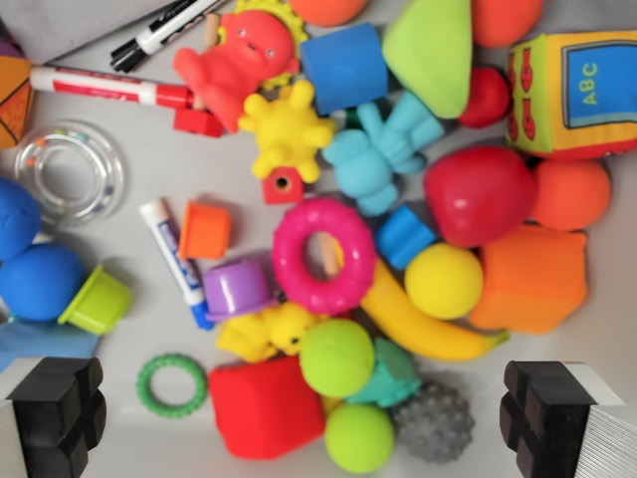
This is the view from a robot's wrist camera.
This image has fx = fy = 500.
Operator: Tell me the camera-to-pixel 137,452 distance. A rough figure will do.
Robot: 47 cm
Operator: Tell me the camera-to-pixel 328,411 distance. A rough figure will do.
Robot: 46 cm
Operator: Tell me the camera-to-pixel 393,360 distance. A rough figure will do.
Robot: 42 cm
